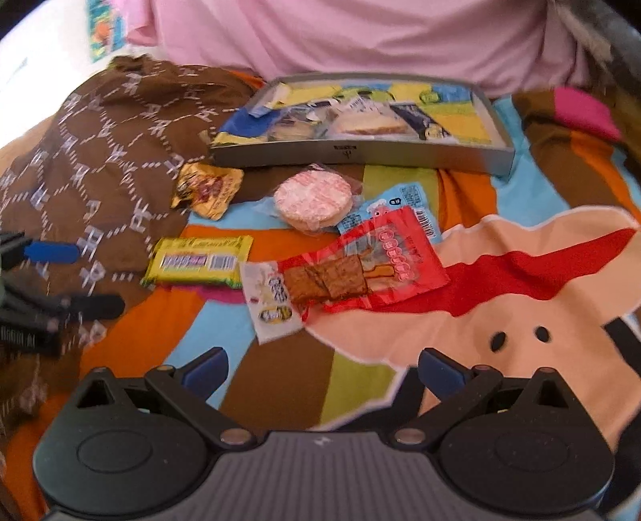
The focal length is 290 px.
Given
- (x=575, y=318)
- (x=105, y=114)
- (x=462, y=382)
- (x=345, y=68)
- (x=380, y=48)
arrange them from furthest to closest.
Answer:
(x=345, y=68) → (x=380, y=48) → (x=105, y=114) → (x=575, y=318) → (x=462, y=382)

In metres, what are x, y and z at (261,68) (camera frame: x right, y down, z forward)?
(-0.111, -0.382, 0.438)

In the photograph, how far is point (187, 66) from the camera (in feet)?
1.27

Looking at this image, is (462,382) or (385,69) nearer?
(462,382)

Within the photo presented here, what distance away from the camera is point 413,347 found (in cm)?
19.8

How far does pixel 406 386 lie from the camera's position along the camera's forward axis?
6.87 inches

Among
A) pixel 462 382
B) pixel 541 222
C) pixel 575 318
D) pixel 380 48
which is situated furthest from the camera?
pixel 380 48

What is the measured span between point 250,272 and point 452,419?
0.737 ft

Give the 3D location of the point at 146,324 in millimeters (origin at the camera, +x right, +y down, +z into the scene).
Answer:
(-154, 40, 226)

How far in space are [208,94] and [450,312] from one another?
0.43 meters

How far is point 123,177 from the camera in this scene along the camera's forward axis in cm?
29.8

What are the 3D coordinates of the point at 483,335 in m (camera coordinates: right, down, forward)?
(0.112, 0.040, 0.183)

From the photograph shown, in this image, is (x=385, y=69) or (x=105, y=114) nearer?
(x=105, y=114)

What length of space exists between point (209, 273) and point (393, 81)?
0.43m

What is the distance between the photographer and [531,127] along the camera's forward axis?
273 mm

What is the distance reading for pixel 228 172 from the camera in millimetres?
311

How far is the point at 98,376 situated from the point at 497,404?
12.2cm

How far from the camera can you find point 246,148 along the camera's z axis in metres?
0.31

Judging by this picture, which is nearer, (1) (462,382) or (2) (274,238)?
(1) (462,382)

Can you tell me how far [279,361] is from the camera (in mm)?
204

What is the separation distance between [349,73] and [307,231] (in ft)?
1.16

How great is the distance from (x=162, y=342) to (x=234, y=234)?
0.13 meters

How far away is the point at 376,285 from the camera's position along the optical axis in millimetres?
240
